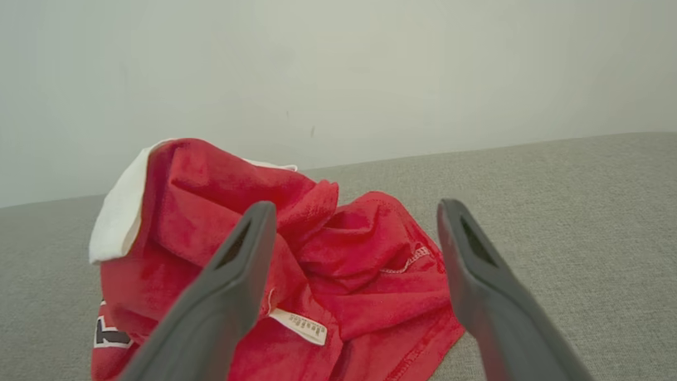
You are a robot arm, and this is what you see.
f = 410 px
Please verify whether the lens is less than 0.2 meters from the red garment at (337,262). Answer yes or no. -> no
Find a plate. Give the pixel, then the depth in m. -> no plate visible
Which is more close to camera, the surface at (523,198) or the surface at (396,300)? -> the surface at (396,300)
